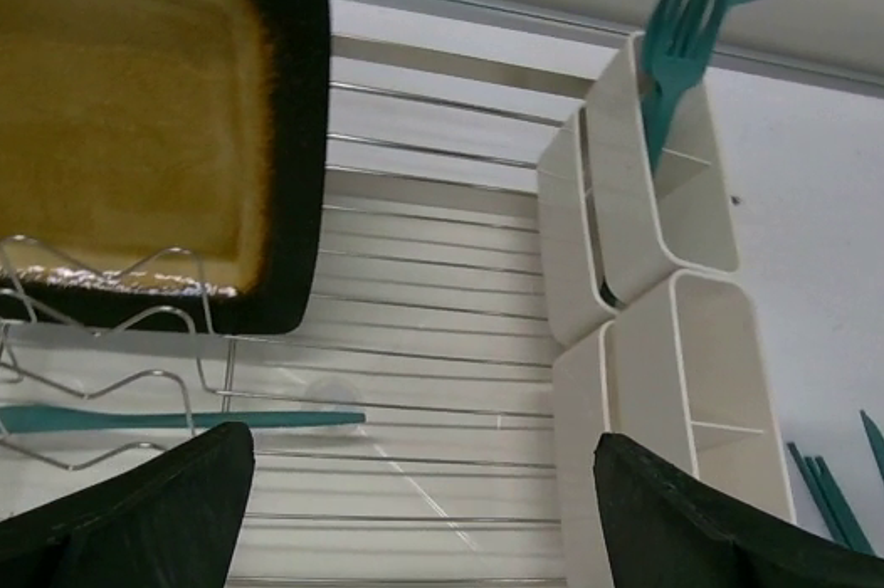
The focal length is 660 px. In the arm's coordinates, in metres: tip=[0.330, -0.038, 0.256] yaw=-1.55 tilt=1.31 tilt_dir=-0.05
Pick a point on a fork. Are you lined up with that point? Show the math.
Fork: at (686, 34)
Spot straight below the gripper: (330, 565)
Error right in the image ~ 0.108 m
Error up in the image ~ 0.184 m
Image right, in the arm's axes = (cos(yaw), sin(yaw)) = (cos(-1.55), sin(-1.55)) = (0.021, -1.000)
Image up, in the arm's axes = (-sin(yaw), cos(yaw)) = (1.000, 0.021)
Move = error right * image right + error up * image up = 0.108 * (0.021, -1.000) + 0.184 * (1.000, 0.021) = (0.186, -0.104) m
Target = tip + move = (0.330, -0.038) + (0.186, -0.104) = (0.516, -0.142) m
Length of the move = sqrt(0.186**2 + (-0.104)**2) = 0.213 m
Lined up (within 0.02 m)? 0.213 >= 0.02, so no
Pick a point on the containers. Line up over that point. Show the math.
Containers: at (657, 311)
Spot straight below the gripper: (330, 565)
Error right in the image ~ 0.109 m
Error up in the image ~ 0.083 m
Image right, in the arm's axes = (cos(yaw), sin(yaw)) = (cos(-1.55), sin(-1.55)) = (0.021, -1.000)
Image up, in the arm's axes = (-sin(yaw), cos(yaw)) = (1.000, 0.021)
Move = error right * image right + error up * image up = 0.109 * (0.021, -1.000) + 0.083 * (1.000, 0.021) = (0.085, -0.107) m
Target = tip + move = (0.330, -0.038) + (0.085, -0.107) = (0.415, -0.145) m
Length of the move = sqrt(0.085**2 + (-0.107)**2) = 0.137 m
Lined up before the move (within 0.02 m)? 0.137 >= 0.02, so no
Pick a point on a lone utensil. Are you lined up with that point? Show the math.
Lone utensil: at (143, 417)
Spot straight below the gripper: (330, 565)
Error right in the image ~ -0.098 m
Error up in the image ~ 0.060 m
Image right, in the arm's axes = (cos(yaw), sin(yaw)) = (cos(-1.55), sin(-1.55)) = (0.021, -1.000)
Image up, in the arm's axes = (-sin(yaw), cos(yaw)) = (1.000, 0.021)
Move = error right * image right + error up * image up = -0.098 * (0.021, -1.000) + 0.060 * (1.000, 0.021) = (0.058, 0.099) m
Target = tip + move = (0.330, -0.038) + (0.058, 0.099) = (0.388, 0.061) m
Length of the move = sqrt(0.058**2 + 0.099**2) = 0.115 m
Lined up (within 0.02 m)? 0.115 >= 0.02, so no
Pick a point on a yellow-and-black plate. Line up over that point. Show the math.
Yellow-and-black plate: at (96, 126)
Spot straight below the gripper: (330, 565)
Error right in the image ~ -0.113 m
Error up in the image ~ 0.140 m
Image right, in the arm's axes = (cos(yaw), sin(yaw)) = (cos(-1.55), sin(-1.55)) = (0.021, -1.000)
Image up, in the arm's axes = (-sin(yaw), cos(yaw)) = (1.000, 0.021)
Move = error right * image right + error up * image up = -0.113 * (0.021, -1.000) + 0.140 * (1.000, 0.021) = (0.138, 0.116) m
Target = tip + move = (0.330, -0.038) + (0.138, 0.116) = (0.468, 0.078) m
Length of the move = sqrt(0.138**2 + 0.116**2) = 0.180 m
Lined up before the move (within 0.02 m)? 0.180 >= 0.02, so no
